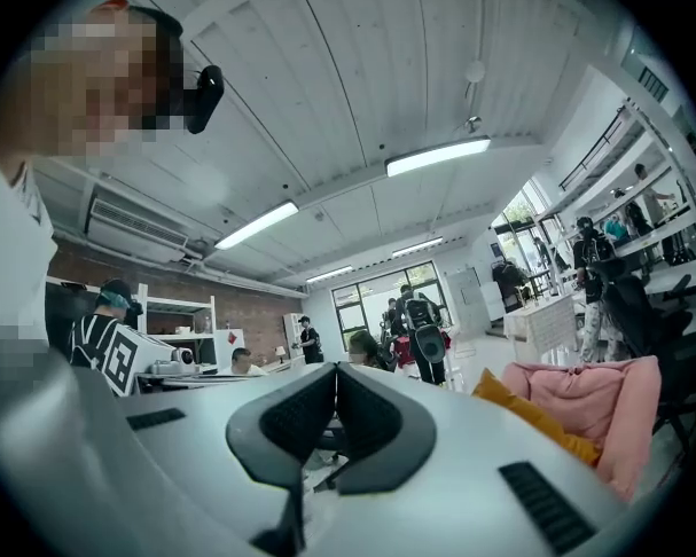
How much more distant from the viewpoint is the point at (x=365, y=197) than the point at (x=372, y=125)? Report lengths in meters.
About 1.05 m.

quick check: the point at (x=291, y=186) or the point at (x=489, y=224) closer to cam?
The point at (x=291, y=186).

From where this photo was taken, how far away is the point at (x=487, y=257)? Report lengths in meters.
About 4.25 m.

The point at (x=489, y=224) and the point at (x=365, y=197): distance? Report lengths in meters.
About 3.59 m.

Quick one: depth of the point at (x=397, y=230)? Report lengths in meters.
About 3.62 m.

Can you tell how far the point at (x=380, y=226) is from the camera? Report lengths in meters.
About 3.29 m.

